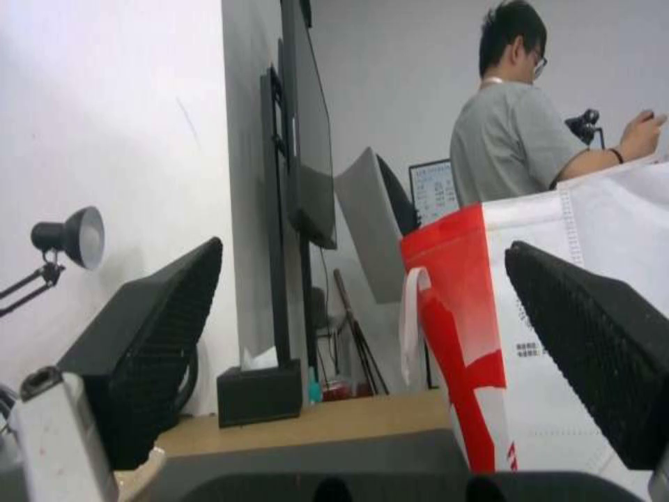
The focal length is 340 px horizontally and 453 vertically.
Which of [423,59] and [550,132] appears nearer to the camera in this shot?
[550,132]

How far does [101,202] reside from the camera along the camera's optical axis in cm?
101.9

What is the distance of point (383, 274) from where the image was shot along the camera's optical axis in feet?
6.963

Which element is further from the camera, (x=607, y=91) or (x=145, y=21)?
(x=607, y=91)

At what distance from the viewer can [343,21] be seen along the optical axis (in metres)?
3.335

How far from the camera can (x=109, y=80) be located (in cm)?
103.7

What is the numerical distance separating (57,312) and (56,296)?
1.47 inches

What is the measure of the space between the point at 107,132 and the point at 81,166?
11.2 centimetres

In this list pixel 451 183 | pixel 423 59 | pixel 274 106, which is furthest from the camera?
pixel 423 59

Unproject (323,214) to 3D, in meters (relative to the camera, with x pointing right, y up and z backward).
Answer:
(-0.060, 0.113, -1.368)

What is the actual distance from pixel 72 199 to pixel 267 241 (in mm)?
620

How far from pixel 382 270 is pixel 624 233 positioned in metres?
1.749

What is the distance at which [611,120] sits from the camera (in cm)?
291.8

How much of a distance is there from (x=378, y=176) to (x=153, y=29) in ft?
3.613

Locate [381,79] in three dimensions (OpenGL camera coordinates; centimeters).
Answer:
(41.2, 124.4, -323.8)

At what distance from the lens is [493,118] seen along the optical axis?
1194mm

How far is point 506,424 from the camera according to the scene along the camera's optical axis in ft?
1.217

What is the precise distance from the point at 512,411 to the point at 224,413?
0.707 metres

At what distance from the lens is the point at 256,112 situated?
1287 millimetres

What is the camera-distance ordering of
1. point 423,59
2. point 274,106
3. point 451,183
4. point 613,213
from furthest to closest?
point 423,59, point 451,183, point 274,106, point 613,213

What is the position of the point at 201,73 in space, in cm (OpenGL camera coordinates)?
(-42.0, 40.7, -101.8)

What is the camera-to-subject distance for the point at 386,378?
10.080 ft

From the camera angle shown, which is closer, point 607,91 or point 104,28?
point 104,28
